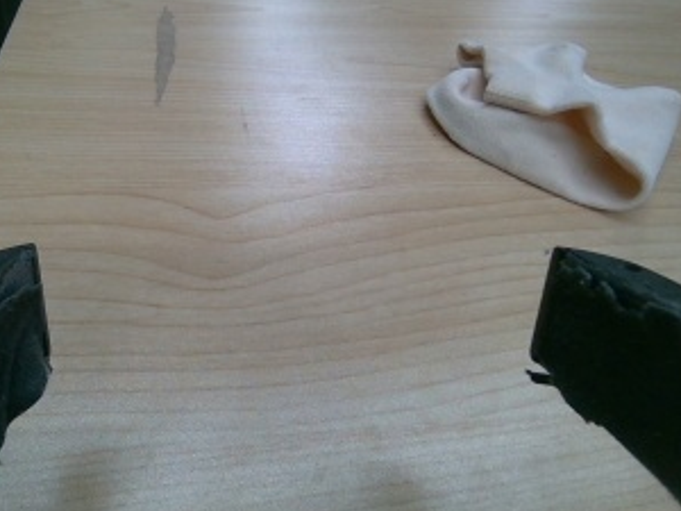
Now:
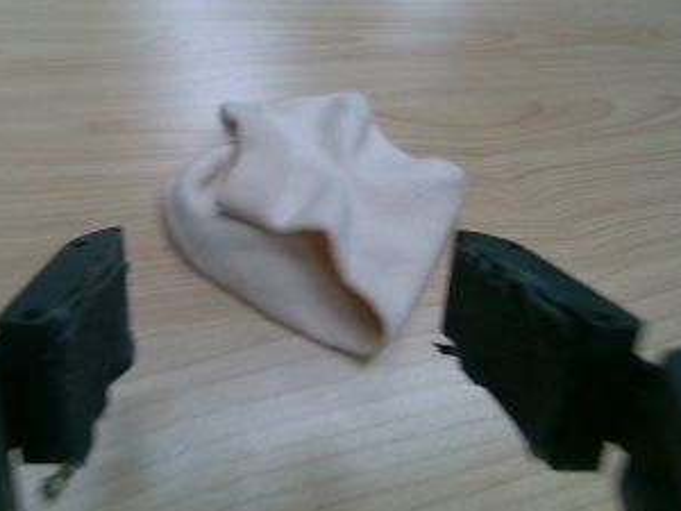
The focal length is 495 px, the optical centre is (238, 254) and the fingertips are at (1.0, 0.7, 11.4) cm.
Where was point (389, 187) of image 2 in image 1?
[617, 99]
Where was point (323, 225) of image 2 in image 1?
[591, 102]
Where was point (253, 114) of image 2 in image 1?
[488, 47]
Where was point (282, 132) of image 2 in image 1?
[518, 60]
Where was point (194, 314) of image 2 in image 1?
[469, 176]
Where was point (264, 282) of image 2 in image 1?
[527, 155]
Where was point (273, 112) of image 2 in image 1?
[503, 48]
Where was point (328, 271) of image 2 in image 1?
[583, 147]
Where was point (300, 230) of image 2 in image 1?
[566, 109]
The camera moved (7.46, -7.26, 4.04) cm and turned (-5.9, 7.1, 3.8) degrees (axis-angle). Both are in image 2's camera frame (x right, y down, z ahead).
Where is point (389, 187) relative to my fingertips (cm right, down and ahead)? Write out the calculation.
Match in image 1: (617, 99)
Lens distortion: small
With the camera's turn undone = (617, 99) rotated by (5.9, -7.1, -3.8) degrees = (528, 34)
Parallax in y = 34 - 187 = -153 px
Pixels from centre = 34 - 254 = -220 px
Depth = (focal length * move down - pixels from centre * move ahead) / parallax = (495 * (-7.26) - (-220) * 4.04) / (-153) = (-3593.7 - (-888.8)) / (-153) = -2704.9 / (-153) = 17.7 cm
Right of the camera = (x - centre x) * depth / focal length = (389 - 238) * 17.7 / 495 = 5.4 cm
Down from the camera = (y - centre y) * depth / focal length = (187 - 254) * 17.7 / 495 = -2.4 cm
From the fingertips = (right, down, depth) - fingertips = (5.4, -2.4, 17.7) - (1.0, 0.7, 11.4) = (4.4, -3.1, 6.3) cm
Would the fingertips close on that exact spot? no
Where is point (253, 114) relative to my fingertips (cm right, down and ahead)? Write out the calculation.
Match in image 1: (488, 47)
Lens distortion: small
With the camera's turn undone = (488, 47) rotated by (5.9, -7.1, -3.8) degrees = (410, -17)
Parallax in x = 410 - 253 = 157 px
Pixels from centre = 410 - 238 = 172 px
Depth = (focal length * move right - pixels from centre * move ahead) / parallax = (495 * 7.46 - 172 * 4.04) / 157 = (3692.7 - 694.88) / 157 = 2997.82 / 157 = 19.1 cm
Right of the camera = (x - centre x) * depth / focal length = (253 - 238) * 19.1 / 495 = 0.6 cm
Down from the camera = (y - centre y) * depth / focal length = (114 - 254) * 19.1 / 495 = -5.4 cm
From the fingertips = (right, down, depth) - fingertips = (0.6, -5.4, 19.1) - (1.0, 0.7, 11.4) = (-0.4, -6.1, 7.7) cm
Would the fingertips close on that exact spot? no
